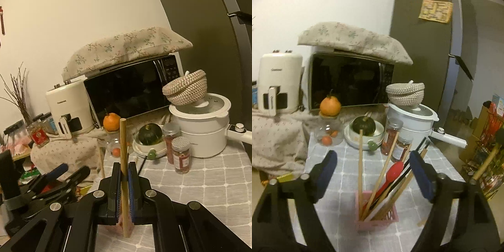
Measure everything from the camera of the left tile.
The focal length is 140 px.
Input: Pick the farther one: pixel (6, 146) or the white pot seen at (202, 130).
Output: That would be pixel (6, 146).
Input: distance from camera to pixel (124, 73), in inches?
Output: 23.0 in.
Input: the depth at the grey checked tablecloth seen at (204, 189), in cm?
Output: That's 34.0 cm.
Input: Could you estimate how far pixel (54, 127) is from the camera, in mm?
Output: Pixel (54, 127) sits about 792 mm away.
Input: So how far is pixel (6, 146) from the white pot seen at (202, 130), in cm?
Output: That's roughly 127.5 cm.
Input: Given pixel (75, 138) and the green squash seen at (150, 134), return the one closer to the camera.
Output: It's the green squash seen at (150, 134).
